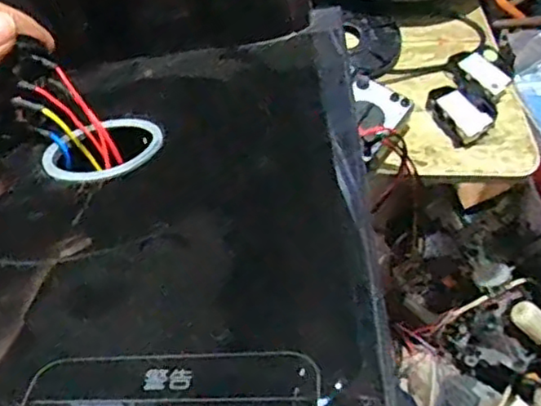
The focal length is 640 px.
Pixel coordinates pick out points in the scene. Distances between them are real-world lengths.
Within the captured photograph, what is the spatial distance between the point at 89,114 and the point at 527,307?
0.830 meters

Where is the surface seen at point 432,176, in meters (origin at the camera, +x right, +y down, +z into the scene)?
(0.179, -0.034, 0.755)

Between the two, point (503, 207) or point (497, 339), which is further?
point (503, 207)

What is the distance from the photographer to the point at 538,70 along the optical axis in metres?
0.863

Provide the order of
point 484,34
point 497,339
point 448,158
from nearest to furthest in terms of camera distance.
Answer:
point 448,158
point 484,34
point 497,339

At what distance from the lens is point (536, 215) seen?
3.699 feet

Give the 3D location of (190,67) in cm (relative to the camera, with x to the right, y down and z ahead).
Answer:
(-4.3, -7.3, 33.6)

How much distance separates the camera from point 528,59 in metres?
0.900

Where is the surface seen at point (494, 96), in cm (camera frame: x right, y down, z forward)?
(27.1, -13.3, 81.5)

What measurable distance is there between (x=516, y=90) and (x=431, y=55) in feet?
0.368

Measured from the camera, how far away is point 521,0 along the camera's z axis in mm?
1243

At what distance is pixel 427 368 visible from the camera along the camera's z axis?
1.101 metres

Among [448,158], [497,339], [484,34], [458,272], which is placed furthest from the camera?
[458,272]

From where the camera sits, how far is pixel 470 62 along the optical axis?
827 mm

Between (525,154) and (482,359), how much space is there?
390 mm

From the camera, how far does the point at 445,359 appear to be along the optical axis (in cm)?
109.1

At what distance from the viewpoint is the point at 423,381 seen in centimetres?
110.0

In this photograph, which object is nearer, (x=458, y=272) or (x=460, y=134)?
(x=460, y=134)

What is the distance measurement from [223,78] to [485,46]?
0.629 m

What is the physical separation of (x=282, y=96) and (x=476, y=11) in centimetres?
69.1

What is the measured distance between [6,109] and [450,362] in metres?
0.952

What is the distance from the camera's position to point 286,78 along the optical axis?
12.57 inches
